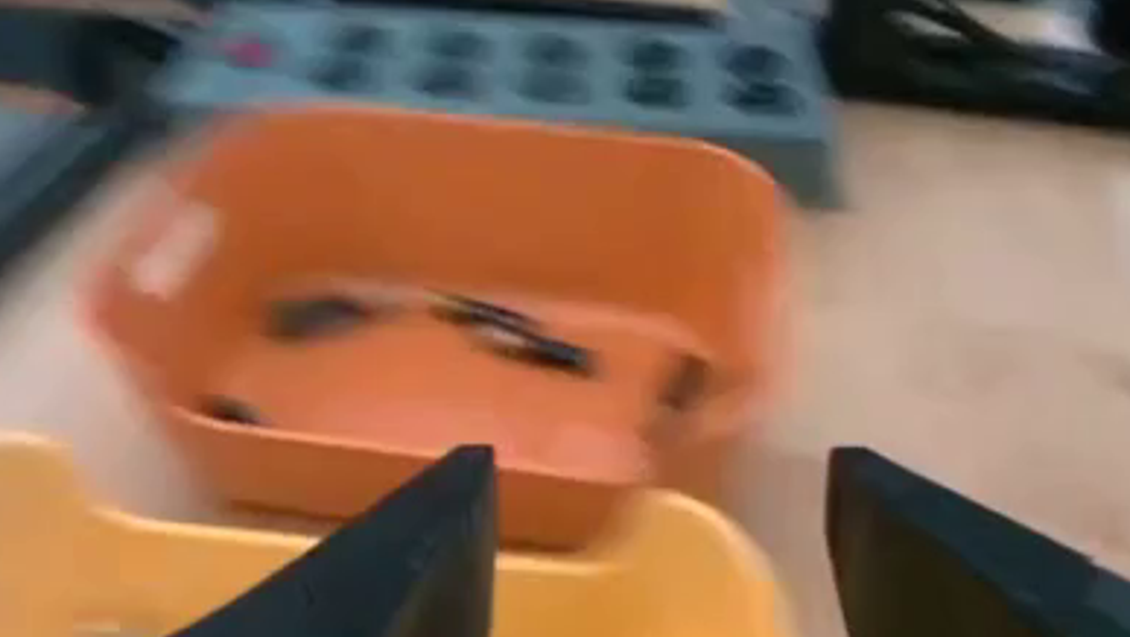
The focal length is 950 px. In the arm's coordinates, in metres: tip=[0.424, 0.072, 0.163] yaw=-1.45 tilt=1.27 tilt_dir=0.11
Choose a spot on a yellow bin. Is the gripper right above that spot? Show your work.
Yellow bin: pixel (56, 582)
Where the gripper would land: below the picture
Gap right in the picture ≈ -0.150 m
Gap up in the picture ≈ 0.079 m
Picture right, in the arm's axes = (cos(yaw), sin(yaw)) = (cos(-1.45), sin(-1.45)) = (0.121, -0.993)
Picture up, in the arm's axes = (-sin(yaw), cos(yaw)) = (0.993, 0.121)
Move = gap right × picture right + gap up × picture up = -0.150 × (0.121, -0.993) + 0.079 × (0.993, 0.121) = (0.060, 0.159) m
Target = tip + move = (0.424, 0.072) + (0.060, 0.159) = (0.484, 0.231) m
Length of the move = √(0.060² + 0.159²) = 0.170 m
Lined up (within 0.02 m)? 0.170 ≥ 0.02, so no
